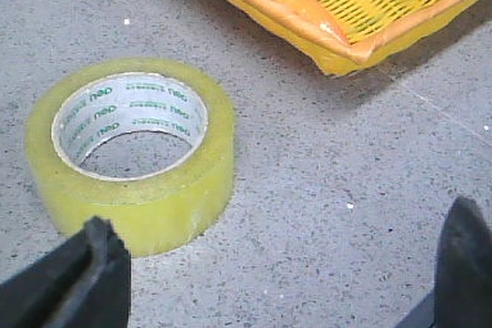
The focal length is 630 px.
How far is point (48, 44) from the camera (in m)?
0.456
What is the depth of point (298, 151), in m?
0.401
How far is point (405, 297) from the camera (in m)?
0.335
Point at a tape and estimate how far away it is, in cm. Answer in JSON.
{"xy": [157, 210], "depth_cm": 31.8}
